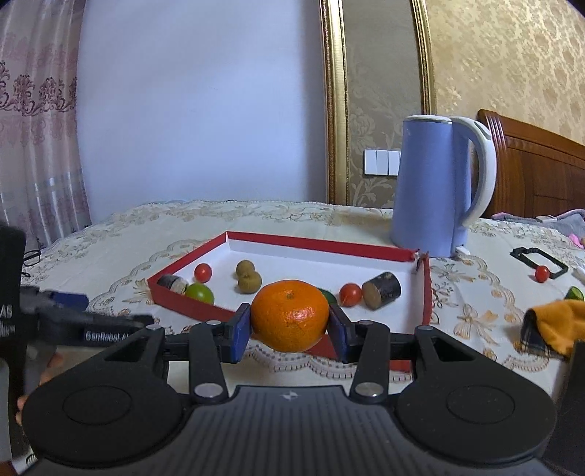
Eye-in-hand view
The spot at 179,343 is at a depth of 3.3 inches.
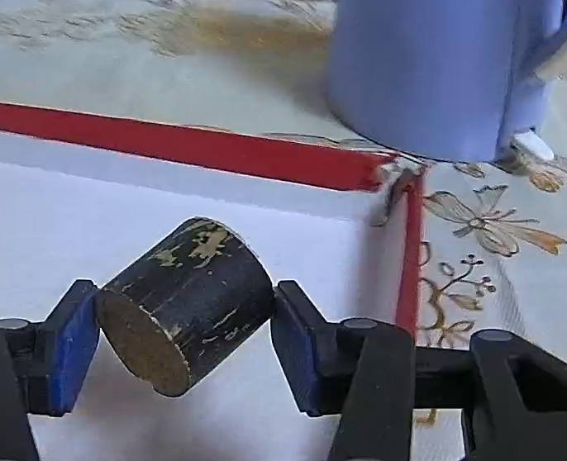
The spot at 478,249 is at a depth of 11.3 inches.
